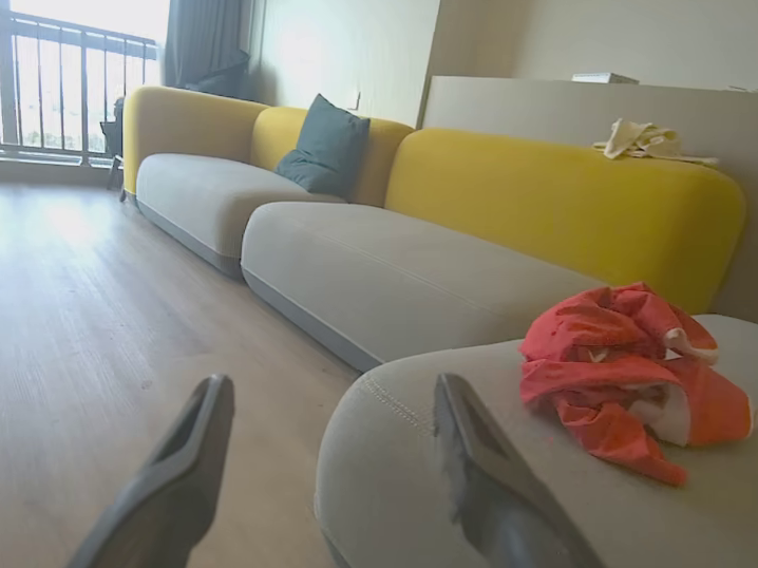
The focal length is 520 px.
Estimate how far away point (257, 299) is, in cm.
173.4
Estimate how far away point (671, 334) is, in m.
0.518
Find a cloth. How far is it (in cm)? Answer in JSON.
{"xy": [616, 347], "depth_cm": 52.9}
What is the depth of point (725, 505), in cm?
43.6
